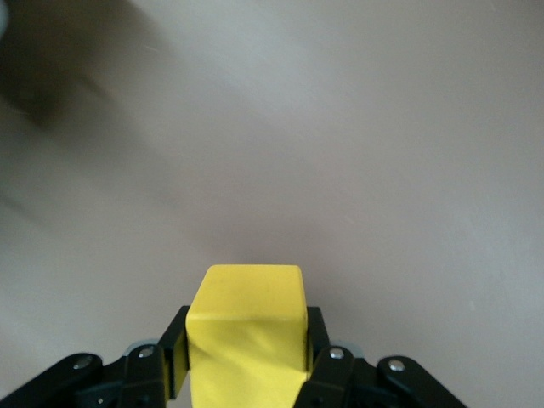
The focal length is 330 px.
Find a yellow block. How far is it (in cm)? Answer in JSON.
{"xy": [246, 325], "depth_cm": 12.9}
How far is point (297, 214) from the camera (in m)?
0.364
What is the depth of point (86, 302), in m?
0.394
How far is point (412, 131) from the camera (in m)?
0.343
